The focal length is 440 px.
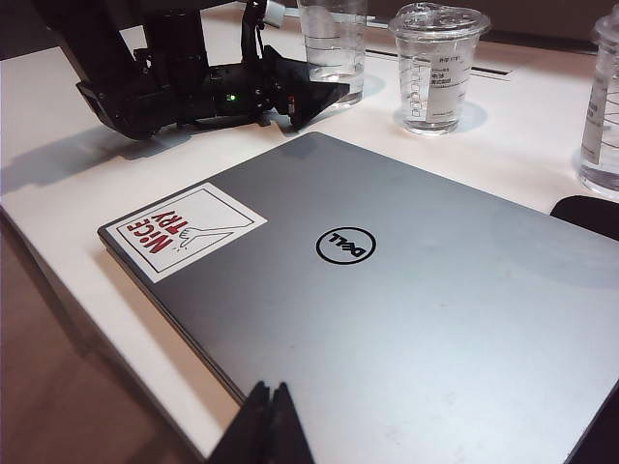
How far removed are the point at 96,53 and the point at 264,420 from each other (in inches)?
16.26

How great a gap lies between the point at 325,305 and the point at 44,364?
1.191 meters

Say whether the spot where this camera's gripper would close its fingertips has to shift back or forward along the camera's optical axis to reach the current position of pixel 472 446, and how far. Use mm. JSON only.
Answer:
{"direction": "forward", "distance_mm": 85}

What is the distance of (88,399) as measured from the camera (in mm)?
1054

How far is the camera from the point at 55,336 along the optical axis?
1.225 metres

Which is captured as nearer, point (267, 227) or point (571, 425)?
point (571, 425)

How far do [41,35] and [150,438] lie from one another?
90.2 centimetres

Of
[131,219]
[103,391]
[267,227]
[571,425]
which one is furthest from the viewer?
[103,391]

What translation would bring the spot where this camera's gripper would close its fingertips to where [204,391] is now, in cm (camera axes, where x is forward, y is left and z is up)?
(14.1, 5.0, -4.9)

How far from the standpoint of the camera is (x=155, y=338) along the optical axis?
269 millimetres

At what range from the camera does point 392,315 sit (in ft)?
0.787

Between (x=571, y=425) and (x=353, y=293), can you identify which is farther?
(x=353, y=293)

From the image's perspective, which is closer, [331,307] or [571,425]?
[571,425]

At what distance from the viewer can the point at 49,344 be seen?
1204 mm

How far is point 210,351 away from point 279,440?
0.531 ft

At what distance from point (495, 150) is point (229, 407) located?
0.339 metres

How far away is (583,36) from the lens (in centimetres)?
61.1

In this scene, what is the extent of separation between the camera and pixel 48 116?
600 mm

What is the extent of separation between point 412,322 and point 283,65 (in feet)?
1.123

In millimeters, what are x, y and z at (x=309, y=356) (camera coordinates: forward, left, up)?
(223, 3, -64)

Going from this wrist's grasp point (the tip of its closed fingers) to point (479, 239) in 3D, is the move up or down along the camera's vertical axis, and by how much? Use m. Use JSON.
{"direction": "up", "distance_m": 0.032}

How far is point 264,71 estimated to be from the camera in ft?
1.566

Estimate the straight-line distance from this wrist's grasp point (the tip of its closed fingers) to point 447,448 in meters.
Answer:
0.118

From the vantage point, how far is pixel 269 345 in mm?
231

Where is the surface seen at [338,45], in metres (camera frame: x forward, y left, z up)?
(0.493, -0.026, 0.206)

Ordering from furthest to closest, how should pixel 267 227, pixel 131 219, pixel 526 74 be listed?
pixel 526 74 → pixel 131 219 → pixel 267 227

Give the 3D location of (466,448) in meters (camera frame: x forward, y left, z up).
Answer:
(0.180, -0.062, -0.089)
